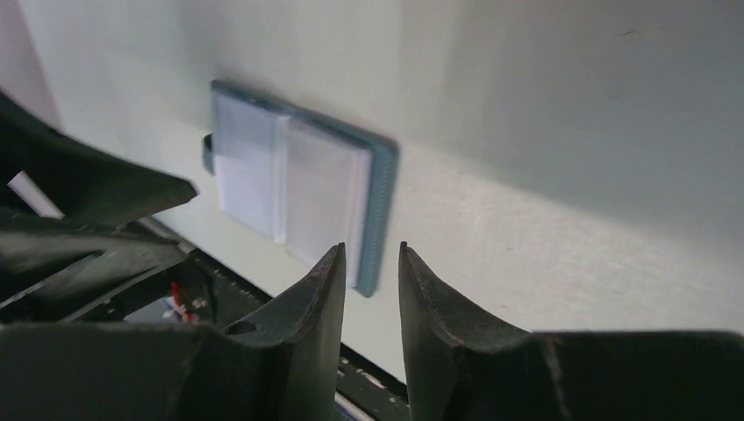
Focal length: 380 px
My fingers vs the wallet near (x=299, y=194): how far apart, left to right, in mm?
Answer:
About 46 millimeters left.
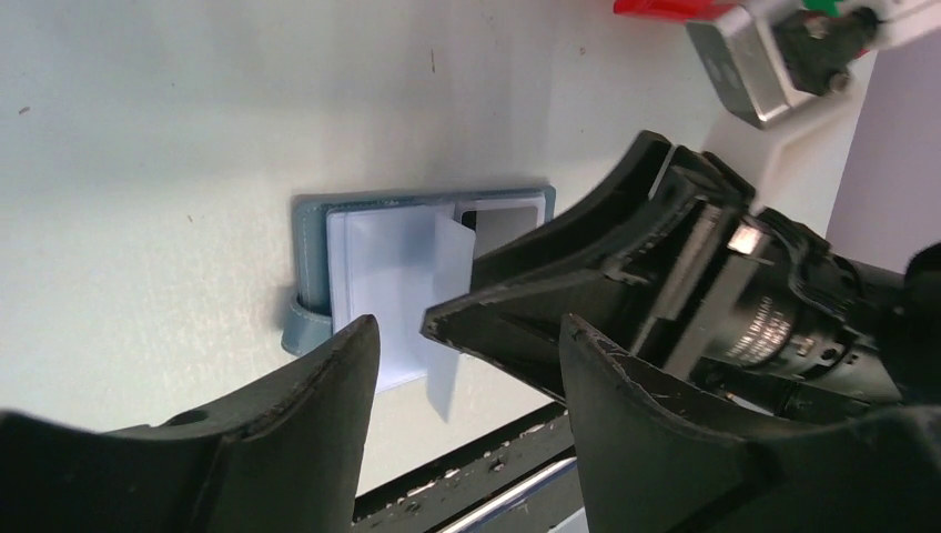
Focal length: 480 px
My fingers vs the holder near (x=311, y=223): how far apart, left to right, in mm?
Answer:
About 69 millimeters left.
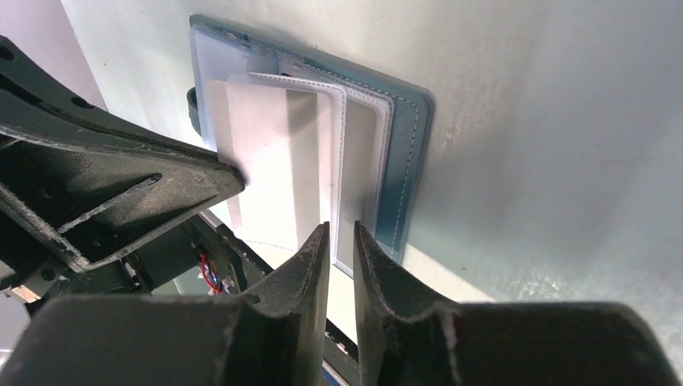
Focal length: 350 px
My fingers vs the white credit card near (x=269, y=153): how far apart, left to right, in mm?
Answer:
About 31 millimeters left.
